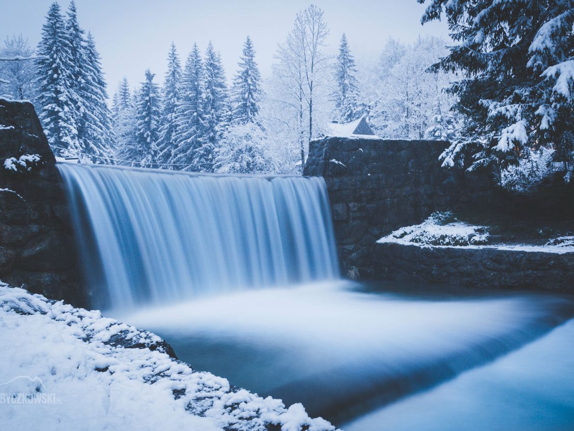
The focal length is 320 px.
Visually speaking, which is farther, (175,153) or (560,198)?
(175,153)

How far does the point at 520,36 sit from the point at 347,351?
8.95 meters

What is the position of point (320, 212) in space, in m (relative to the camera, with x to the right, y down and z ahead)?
(1.02, -0.08, 10.06)

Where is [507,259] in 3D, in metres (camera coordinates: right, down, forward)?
(4.95, 1.00, 7.42)

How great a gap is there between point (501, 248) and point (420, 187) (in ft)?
12.2

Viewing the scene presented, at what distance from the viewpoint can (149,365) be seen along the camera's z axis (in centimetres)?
208

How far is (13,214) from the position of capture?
16.4 feet

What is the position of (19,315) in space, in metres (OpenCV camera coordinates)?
(-2.26, 0.84, 2.67)

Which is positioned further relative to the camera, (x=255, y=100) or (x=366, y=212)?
(x=255, y=100)

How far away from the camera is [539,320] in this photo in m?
5.57

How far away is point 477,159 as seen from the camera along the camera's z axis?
9.95 metres

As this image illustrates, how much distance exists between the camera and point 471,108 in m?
9.17

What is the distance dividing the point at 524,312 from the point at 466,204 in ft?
19.6

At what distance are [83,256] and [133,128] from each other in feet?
88.2

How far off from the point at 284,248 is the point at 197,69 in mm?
21349

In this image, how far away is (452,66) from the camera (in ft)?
29.8

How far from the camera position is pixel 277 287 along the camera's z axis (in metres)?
8.98

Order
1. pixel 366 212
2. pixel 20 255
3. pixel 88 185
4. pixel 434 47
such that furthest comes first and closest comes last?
pixel 434 47, pixel 366 212, pixel 88 185, pixel 20 255

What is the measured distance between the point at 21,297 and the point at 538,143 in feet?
32.3

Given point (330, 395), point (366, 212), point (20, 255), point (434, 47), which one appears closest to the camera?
point (330, 395)

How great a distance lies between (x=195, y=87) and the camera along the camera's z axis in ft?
81.7

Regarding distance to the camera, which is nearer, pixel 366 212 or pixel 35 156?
pixel 35 156

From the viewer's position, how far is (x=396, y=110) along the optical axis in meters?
22.5
